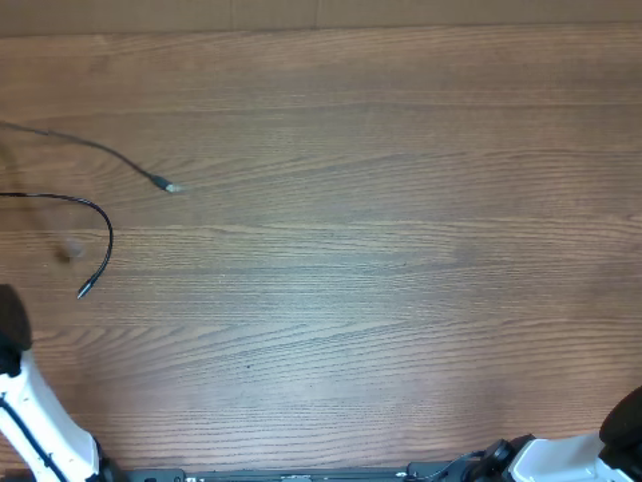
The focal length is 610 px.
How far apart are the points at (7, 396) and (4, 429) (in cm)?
4.7
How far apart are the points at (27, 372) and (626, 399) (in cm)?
51.9
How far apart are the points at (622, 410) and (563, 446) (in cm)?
13.2
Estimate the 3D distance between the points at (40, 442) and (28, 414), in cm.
4.3
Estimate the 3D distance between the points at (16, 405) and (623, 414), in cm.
52.4
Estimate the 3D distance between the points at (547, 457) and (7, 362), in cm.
53.3
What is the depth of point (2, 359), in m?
0.528
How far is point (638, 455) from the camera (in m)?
0.457
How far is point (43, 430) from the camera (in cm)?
60.2
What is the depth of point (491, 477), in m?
0.702
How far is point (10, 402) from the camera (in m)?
0.565
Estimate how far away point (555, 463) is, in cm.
59.2
